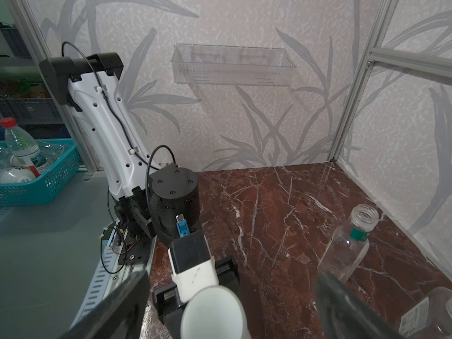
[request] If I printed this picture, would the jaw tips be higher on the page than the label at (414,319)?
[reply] Yep
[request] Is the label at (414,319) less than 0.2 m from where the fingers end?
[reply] Nope
